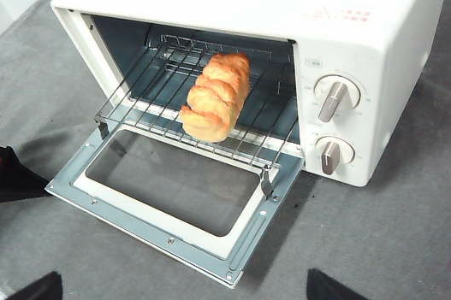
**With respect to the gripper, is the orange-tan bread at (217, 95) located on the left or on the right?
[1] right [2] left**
[1] right

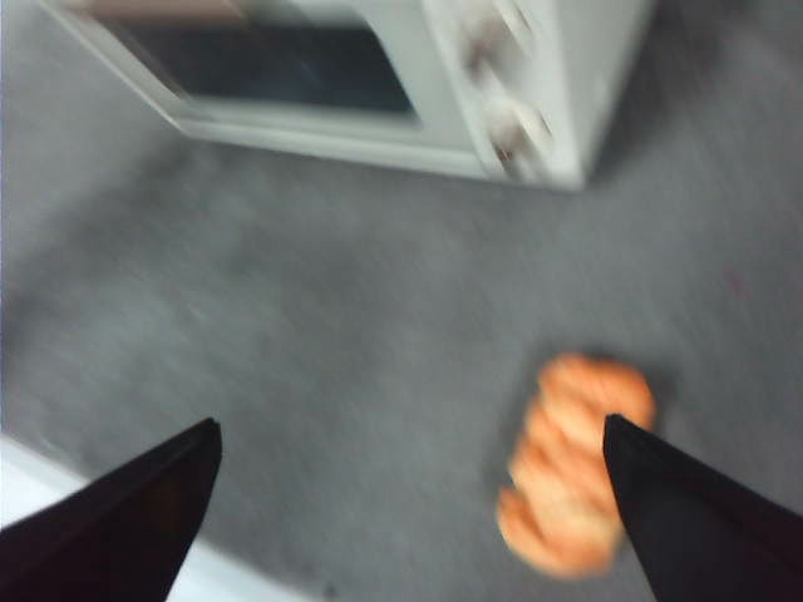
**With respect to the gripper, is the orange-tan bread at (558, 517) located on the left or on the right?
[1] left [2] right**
[2] right

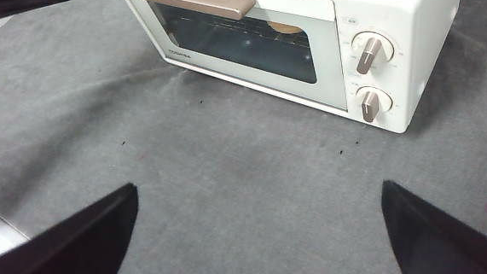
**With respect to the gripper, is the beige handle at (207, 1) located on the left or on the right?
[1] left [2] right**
[1] left

